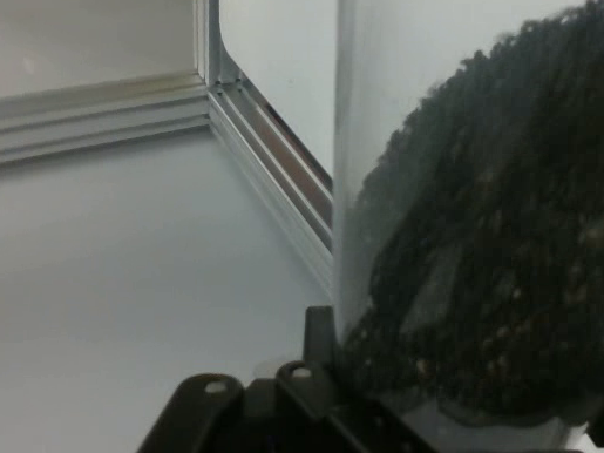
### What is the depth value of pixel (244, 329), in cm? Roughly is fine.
74 cm

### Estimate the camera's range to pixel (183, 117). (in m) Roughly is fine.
1.01 m

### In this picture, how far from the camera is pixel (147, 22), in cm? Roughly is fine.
126 cm

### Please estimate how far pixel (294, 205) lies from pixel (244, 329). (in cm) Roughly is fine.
17 cm

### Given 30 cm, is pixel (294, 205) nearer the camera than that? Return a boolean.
false

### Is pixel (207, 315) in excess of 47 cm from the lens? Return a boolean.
true

